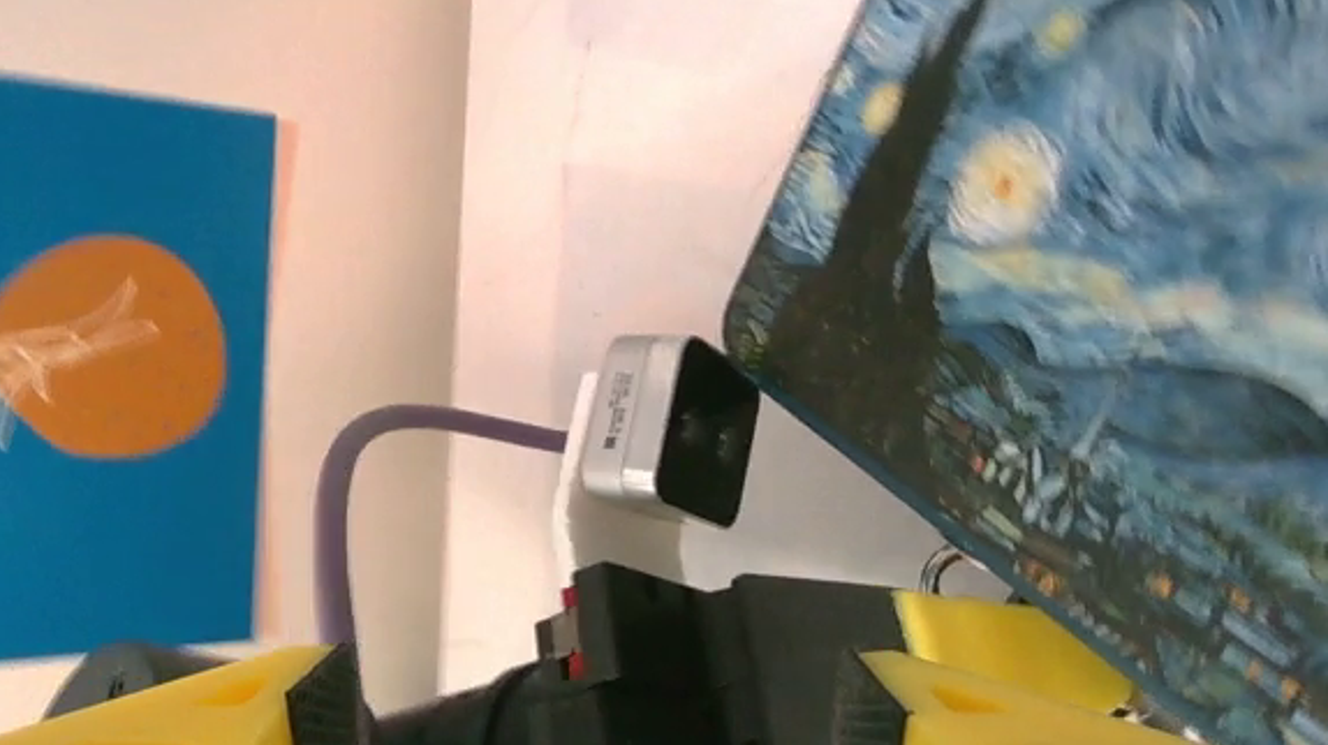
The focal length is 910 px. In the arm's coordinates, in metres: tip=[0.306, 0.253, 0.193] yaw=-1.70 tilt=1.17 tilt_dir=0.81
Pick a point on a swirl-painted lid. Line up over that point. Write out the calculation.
Swirl-painted lid: pixel (1097, 227)
Where the gripper would land: (1193, 615)
Offset right in the image ~ -0.011 m
Offset up in the image ~ 0.064 m
Image right, in the arm's axes = (cos(yaw), sin(yaw)) = (cos(-1.70), sin(-1.70)) = (-0.129, -0.992)
Image up, in the arm's axes = (-sin(yaw), cos(yaw)) = (0.992, -0.129)
Move = offset right * image right + offset up * image up = -0.011 * (-0.129, -0.992) + 0.064 * (0.992, -0.129) = (0.065, 0.003) m
New position = tip + move = (0.306, 0.253) + (0.065, 0.003) = (0.371, 0.256) m
Distance to move = sqrt(0.065**2 + 0.003**2) = 0.065 m
Already lined up (within 0.02 m)? 0.065 >= 0.02, so no
